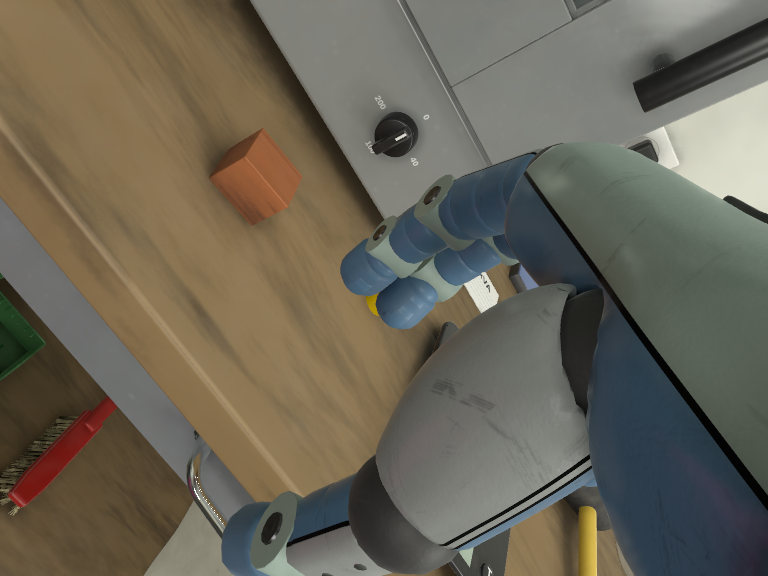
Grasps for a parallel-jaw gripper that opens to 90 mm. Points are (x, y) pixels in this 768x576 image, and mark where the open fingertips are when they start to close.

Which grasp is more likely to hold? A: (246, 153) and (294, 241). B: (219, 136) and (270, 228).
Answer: B

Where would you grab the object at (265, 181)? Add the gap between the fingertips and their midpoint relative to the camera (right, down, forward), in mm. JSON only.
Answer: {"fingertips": [[214, 144], [277, 217]], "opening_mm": 68, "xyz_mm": [-96, -74, 453]}

